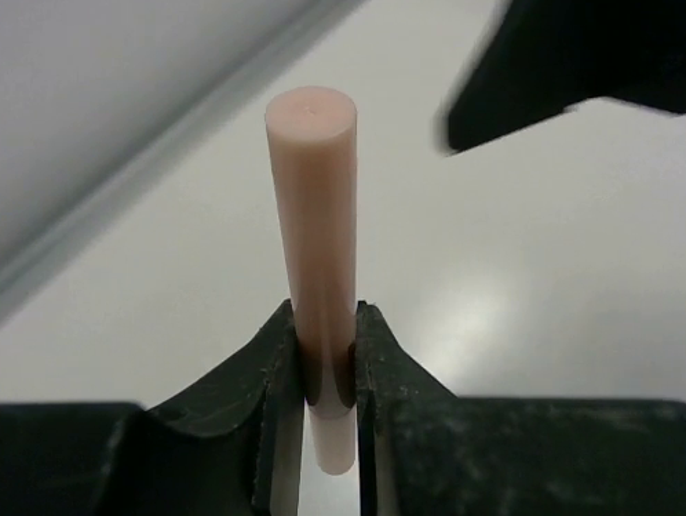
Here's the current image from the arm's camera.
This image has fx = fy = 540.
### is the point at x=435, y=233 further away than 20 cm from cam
Yes

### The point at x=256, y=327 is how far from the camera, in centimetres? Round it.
The depth of the point at x=256, y=327 is 46 cm.

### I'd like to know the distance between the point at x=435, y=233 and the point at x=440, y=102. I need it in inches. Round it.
Between the point at x=435, y=233 and the point at x=440, y=102, the distance is 7 in.

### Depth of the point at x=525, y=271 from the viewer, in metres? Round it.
From the lens, the point at x=525, y=271 is about 0.49 m away.

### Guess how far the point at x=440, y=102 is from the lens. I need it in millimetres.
Relative to the camera, the point at x=440, y=102 sits at a depth of 591 mm.

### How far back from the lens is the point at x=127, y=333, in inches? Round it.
From the lens, the point at x=127, y=333 is about 18 in away.

